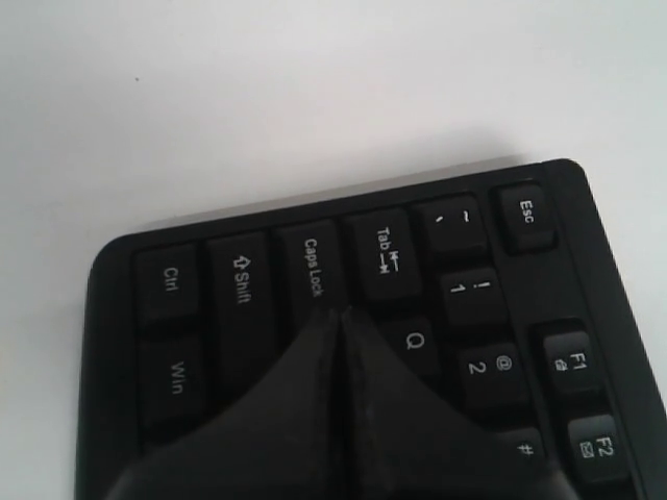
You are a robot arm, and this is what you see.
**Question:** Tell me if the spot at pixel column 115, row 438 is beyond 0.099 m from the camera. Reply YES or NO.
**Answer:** YES

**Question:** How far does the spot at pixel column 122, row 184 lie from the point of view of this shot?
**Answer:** 0.163 m

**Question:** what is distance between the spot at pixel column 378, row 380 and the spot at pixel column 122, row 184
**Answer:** 0.116 m

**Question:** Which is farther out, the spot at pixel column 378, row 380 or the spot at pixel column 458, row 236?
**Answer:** The spot at pixel column 458, row 236

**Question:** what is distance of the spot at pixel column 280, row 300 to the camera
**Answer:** 0.131 m

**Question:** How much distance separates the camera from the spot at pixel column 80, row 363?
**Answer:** 0.147 m

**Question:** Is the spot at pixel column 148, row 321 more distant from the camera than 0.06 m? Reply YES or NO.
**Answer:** YES

